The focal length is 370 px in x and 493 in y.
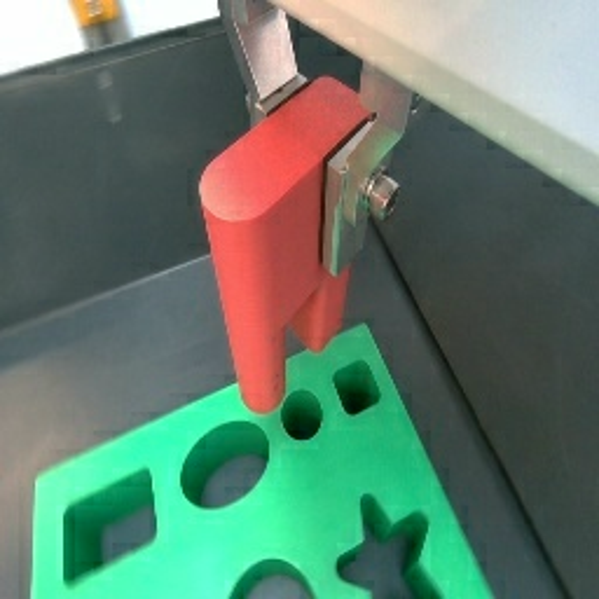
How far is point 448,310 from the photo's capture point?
30.5cm

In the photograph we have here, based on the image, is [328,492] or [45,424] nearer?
[328,492]

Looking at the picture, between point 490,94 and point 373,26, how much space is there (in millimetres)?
27

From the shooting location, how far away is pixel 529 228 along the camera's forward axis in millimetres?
263

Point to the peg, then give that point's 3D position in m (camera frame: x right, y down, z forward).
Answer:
[258, 235], at (-0.010, -0.014, 0.103)

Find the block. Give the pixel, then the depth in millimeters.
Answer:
[174,562], 202 millimeters

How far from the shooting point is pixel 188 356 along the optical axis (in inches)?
12.48

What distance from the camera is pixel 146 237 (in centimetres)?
34.2

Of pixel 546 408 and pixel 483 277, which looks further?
pixel 483 277

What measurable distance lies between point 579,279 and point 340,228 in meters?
0.209

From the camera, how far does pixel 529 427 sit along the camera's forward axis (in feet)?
0.819

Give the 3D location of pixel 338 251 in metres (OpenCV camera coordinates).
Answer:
(0.015, -0.012, 0.125)

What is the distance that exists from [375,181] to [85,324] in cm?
31.7

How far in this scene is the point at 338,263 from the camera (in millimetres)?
129

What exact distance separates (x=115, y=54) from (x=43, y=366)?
0.207 meters

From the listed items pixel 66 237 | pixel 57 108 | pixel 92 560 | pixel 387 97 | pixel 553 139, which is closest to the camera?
pixel 553 139

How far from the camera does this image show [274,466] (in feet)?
0.734

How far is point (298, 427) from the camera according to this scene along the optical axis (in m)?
0.271

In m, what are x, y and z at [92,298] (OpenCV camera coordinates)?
(-0.193, -0.001, 0.350)
